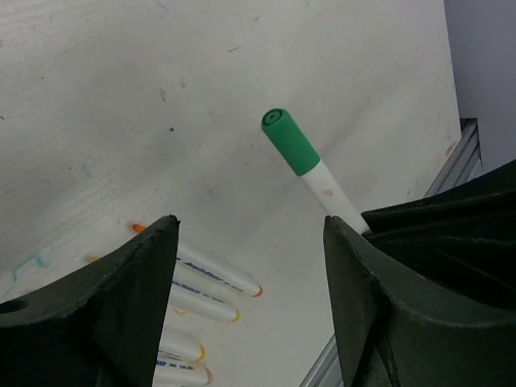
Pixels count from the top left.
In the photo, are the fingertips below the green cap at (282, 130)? Yes.
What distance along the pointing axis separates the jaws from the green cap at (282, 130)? About 30 millimeters along the axis.
